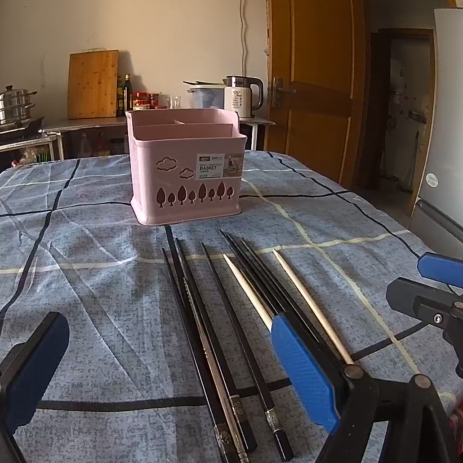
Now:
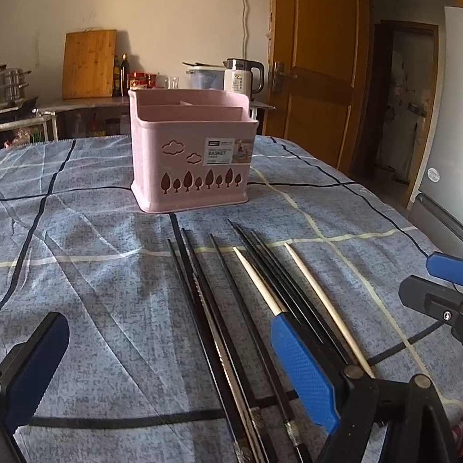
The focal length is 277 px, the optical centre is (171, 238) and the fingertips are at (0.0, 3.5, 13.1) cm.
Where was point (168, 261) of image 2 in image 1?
[161, 267]
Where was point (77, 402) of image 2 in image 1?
[72, 388]
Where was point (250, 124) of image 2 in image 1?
[239, 139]
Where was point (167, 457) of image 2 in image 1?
[151, 438]
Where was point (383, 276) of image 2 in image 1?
[371, 277]
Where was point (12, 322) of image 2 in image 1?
[18, 320]
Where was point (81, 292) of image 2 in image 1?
[81, 294]
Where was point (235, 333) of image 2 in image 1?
[220, 330]
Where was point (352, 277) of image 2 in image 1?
[338, 278]
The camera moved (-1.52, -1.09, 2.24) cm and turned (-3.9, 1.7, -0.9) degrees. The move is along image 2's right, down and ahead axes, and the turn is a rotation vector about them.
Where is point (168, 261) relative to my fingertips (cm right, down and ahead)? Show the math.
Same point in image 1: (161, 267)
Lens distortion: small
Corrected for the turn = (161, 267) rotated by (3.9, -1.7, 0.9) degrees = (153, 248)
Shift in x = 153 - 168 = -15 px
Pixels from centre = 153 - 171 = -18 px
Depth = (focal length · move right - pixels from centre · move ahead) / shift = (277 · (-1.52) - (-18) · 2.24) / (-15) = (-421.04 - (-40.32)) / (-15) = -380.72 / (-15) = 25.4 cm
Right of the camera = (x - centre x) · depth / focal length = (168 - 171) · 25.4 / 277 = -0.3 cm
Down from the camera = (y - centre y) · depth / focal length = (261 - 238) · 25.4 / 277 = 2.1 cm
From the fingertips = (right, down, depth) - fingertips = (-0.3, 2.1, 25.4) - (0.0, 3.5, 13.1) = (-0.3, -1.4, 12.3) cm
Would closing now pinch that exact spot? no
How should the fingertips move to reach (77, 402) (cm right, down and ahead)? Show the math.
Same point in image 1: (72, 388)
Lens distortion: too large to triangulate
Depth by eye ≈ 13.6 cm
Right of the camera ≈ -5.6 cm
Down from the camera ≈ 9.8 cm
From the fingertips = (right, down, depth) - fingertips = (-5.6, 9.8, 13.6) - (0.0, 3.5, 13.1) = (-5.6, 6.3, 0.5) cm
Would closing now pinch that exact spot? no
